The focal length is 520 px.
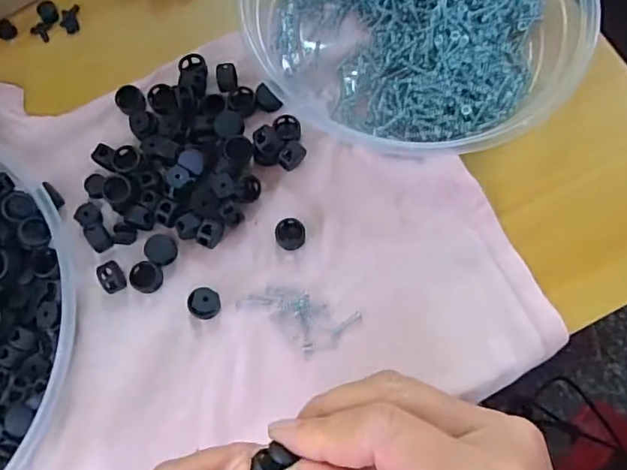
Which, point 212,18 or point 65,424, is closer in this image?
point 65,424

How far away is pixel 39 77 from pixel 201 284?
0.599 ft

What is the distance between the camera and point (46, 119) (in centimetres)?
31.4

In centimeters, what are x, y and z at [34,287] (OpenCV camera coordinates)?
(-15.4, 2.9, 28.0)

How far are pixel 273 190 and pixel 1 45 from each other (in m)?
0.21

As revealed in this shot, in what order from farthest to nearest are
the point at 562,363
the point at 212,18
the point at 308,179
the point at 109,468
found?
the point at 562,363
the point at 212,18
the point at 308,179
the point at 109,468

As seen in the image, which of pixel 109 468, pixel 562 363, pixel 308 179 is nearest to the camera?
pixel 109 468

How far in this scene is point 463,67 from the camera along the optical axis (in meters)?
0.31

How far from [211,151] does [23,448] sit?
0.581ft

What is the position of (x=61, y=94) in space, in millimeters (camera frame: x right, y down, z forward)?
(-168, -93, 338)

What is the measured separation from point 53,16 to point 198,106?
131 mm

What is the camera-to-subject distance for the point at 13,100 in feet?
1.04

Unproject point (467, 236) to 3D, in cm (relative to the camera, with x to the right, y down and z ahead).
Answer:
(8.7, 0.1, 29.9)

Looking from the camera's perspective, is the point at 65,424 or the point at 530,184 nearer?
the point at 65,424

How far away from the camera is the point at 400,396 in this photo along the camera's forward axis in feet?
0.62

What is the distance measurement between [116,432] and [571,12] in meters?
0.35

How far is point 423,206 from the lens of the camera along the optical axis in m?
0.30

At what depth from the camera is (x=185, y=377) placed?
0.28 meters

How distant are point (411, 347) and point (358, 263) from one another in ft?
0.18

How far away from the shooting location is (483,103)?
0.31m

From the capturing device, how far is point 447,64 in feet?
1.01

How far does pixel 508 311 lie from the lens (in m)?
0.29

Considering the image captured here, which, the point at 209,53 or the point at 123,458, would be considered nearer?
the point at 123,458
